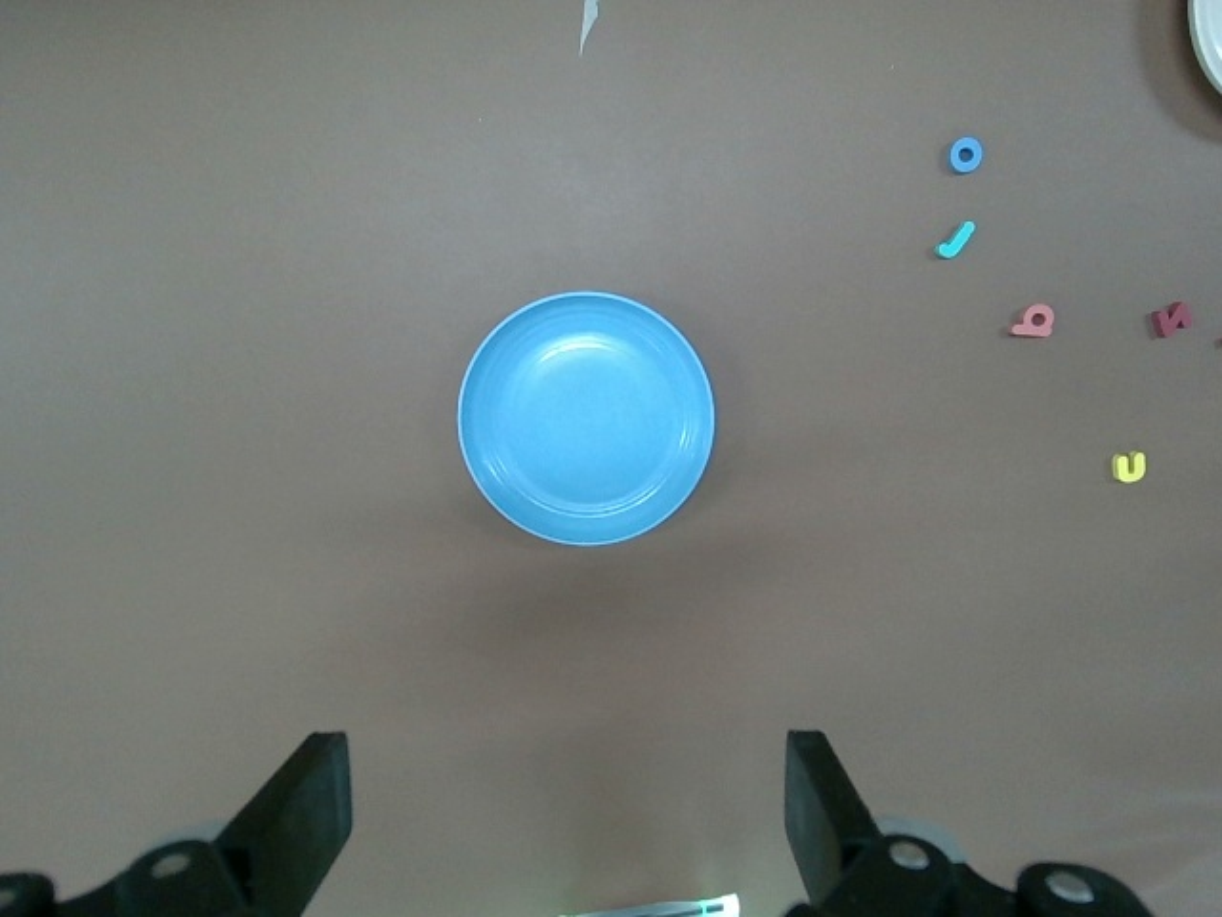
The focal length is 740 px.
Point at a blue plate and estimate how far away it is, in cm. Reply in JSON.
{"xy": [587, 396], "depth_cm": 58.5}
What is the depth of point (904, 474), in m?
0.615
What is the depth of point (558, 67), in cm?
54.2
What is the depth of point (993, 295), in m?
0.588
